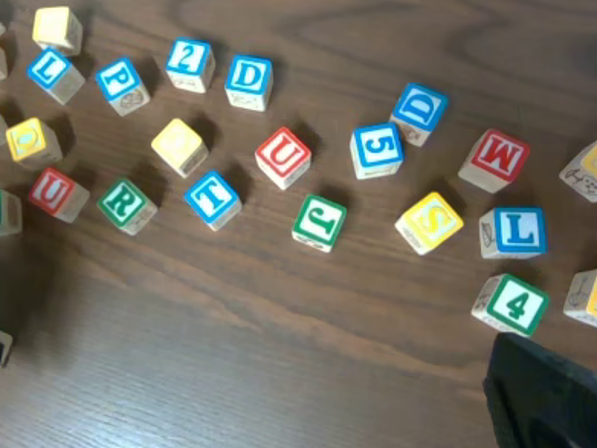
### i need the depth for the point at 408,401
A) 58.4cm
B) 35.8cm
B

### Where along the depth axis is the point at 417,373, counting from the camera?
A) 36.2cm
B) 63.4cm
A

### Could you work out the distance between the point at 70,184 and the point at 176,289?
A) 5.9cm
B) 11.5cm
B

